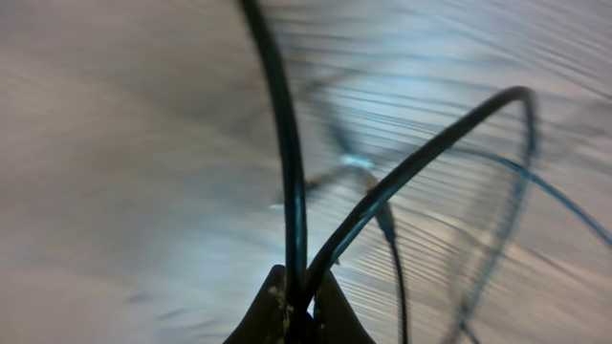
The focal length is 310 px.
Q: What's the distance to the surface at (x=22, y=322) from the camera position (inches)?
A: 11.0 inches
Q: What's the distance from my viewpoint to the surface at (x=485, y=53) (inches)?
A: 8.1 inches
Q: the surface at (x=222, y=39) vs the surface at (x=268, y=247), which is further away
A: The surface at (x=268, y=247)
